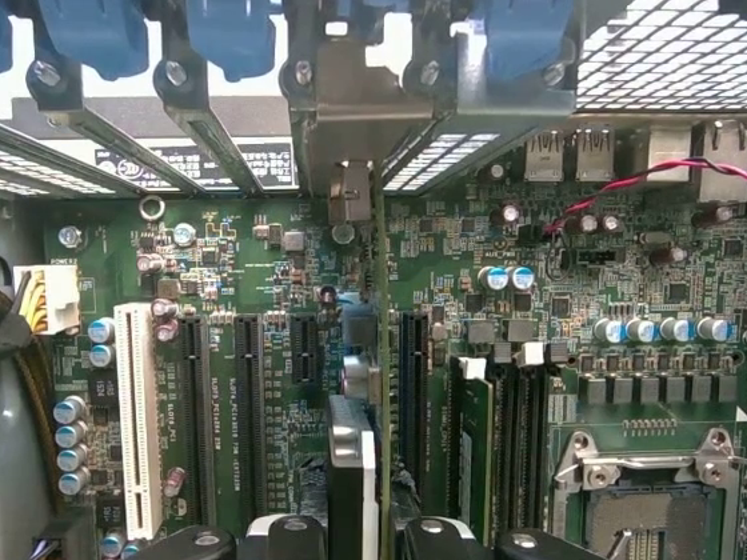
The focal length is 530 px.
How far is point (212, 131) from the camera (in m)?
0.10
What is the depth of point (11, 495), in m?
0.18
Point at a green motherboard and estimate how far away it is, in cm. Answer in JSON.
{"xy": [290, 276], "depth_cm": 19.7}
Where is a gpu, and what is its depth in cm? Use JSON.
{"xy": [352, 515], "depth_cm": 12.8}
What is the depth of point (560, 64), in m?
0.08
